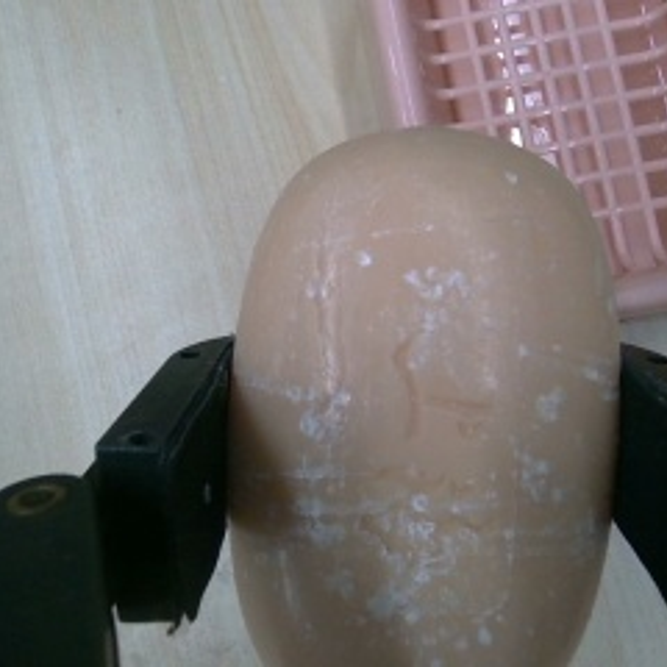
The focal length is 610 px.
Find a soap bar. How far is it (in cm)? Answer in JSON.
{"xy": [423, 401], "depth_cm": 7.0}
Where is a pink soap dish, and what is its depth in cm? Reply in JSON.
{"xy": [615, 81], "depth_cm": 15.6}
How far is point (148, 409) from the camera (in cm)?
7.3
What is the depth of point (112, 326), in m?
0.173
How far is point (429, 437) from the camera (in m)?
0.070
